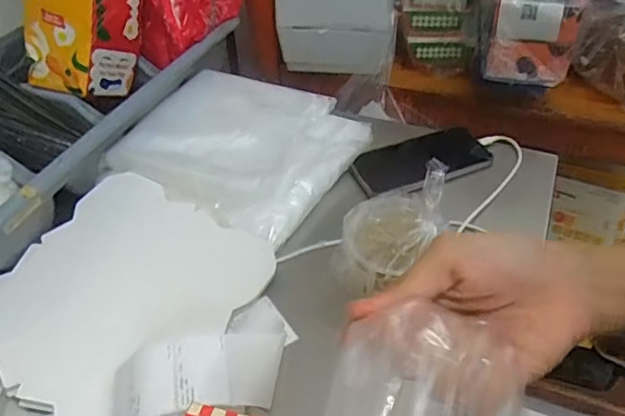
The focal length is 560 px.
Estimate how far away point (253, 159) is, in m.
0.676
